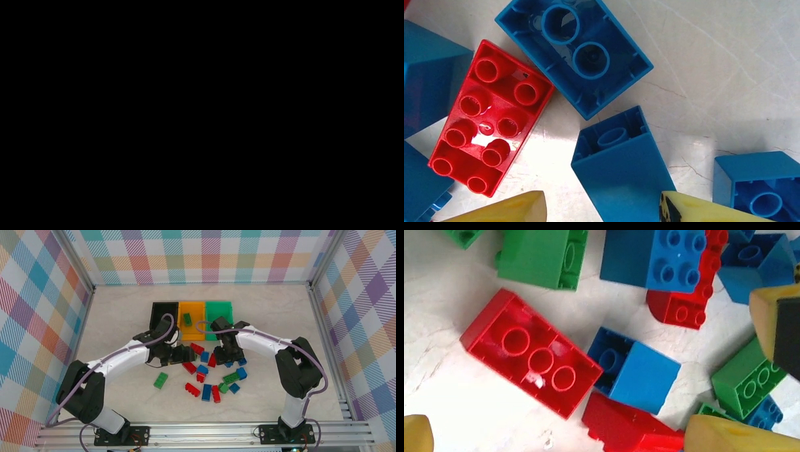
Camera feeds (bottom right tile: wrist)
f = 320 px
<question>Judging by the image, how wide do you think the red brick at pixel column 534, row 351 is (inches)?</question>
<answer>1.2 inches</answer>
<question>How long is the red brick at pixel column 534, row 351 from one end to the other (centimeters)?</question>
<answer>6.5 centimeters</answer>
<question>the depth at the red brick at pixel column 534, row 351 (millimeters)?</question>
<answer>143 millimeters</answer>
